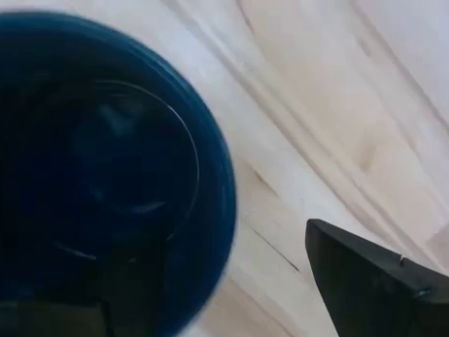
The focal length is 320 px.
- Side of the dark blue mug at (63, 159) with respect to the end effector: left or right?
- left
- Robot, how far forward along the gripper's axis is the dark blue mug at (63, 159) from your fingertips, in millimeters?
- 58 mm
